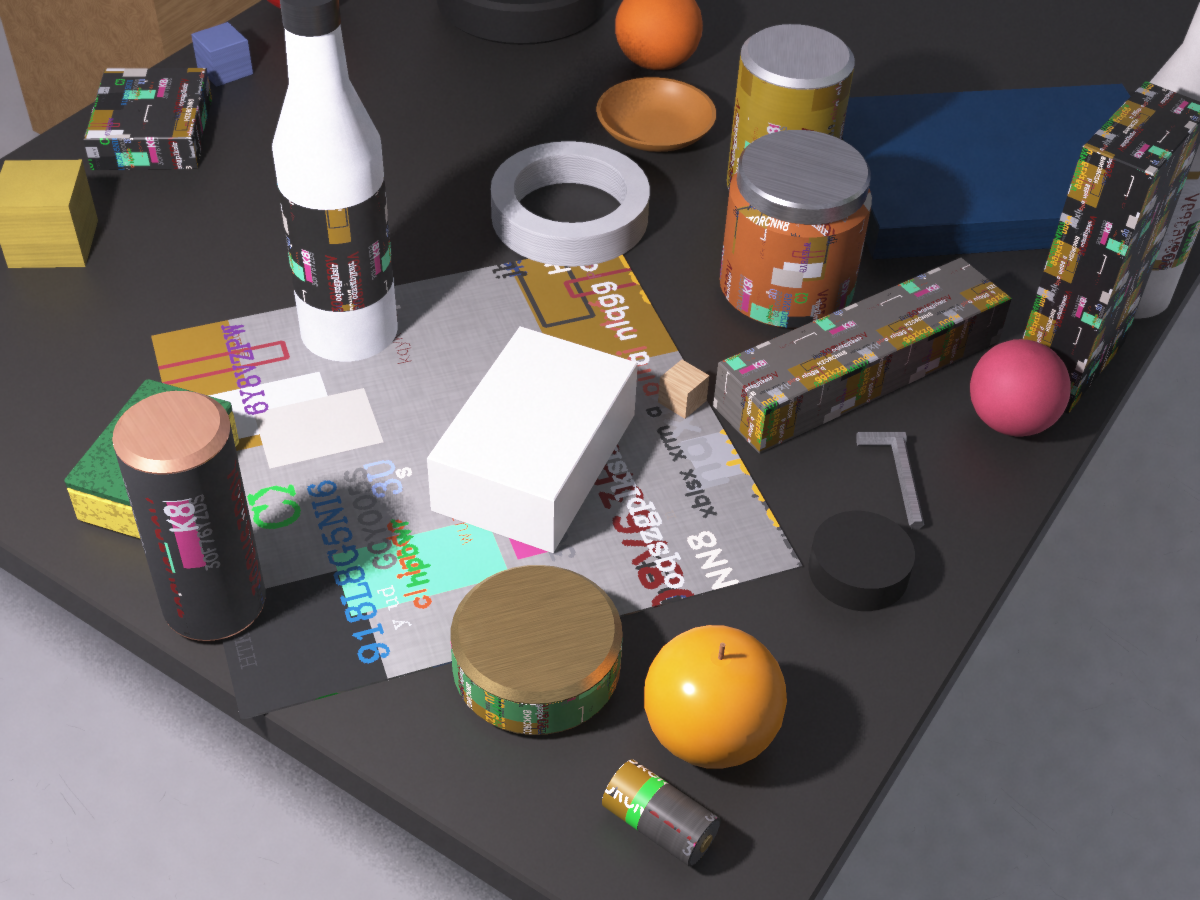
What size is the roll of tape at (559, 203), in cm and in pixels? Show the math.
Physical size ≈ 10.4 cm
Edge pixels: (491, 203), (648, 203)
Size in pixels = 648 - 491 = 157 px
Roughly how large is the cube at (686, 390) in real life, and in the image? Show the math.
Physical size ≈ 3.0 cm
Edge pixels: (662, 376), (704, 401)
Size in pixels = √((704 - 662)² + (401 - 376)²) = 49 px
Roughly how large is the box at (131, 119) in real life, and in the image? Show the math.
Physical size ≈ 7.9 cm
Edge pixels: (90, 119), (207, 119)
Size in pixels = 207 - 90 = 117 px
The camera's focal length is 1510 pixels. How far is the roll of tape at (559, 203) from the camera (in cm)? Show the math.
Distance from the camera = focal length · physical size / size in pixels = 1510 · 10.4 / 157 = 100.0 cm
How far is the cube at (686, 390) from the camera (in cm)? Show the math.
Distance from the camera = focal length · physical size / size in pixels = 1510 · 3.0 / 49 = 92.4 cm
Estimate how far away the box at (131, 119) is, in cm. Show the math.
Distance from the camera = focal length · physical size / size in pixels = 1510 · 7.9 / 117 = 102.0 cm
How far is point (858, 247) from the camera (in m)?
0.926
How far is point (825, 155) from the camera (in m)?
0.920
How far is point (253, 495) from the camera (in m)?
0.844
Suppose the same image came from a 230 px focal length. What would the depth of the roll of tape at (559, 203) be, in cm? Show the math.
Distance from the camera = focal length · physical size / size in pixels = 230 · 10.4 / 157 = 15.2 cm
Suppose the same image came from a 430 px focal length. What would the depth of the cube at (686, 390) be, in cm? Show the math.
Distance from the camera = focal length · physical size / size in pixels = 430 · 3.0 / 49 = 26.3 cm
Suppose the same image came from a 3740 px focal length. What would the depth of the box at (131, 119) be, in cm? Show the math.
Distance from the camera = focal length · physical size / size in pixels = 3740 · 7.9 / 117 = 252.5 cm
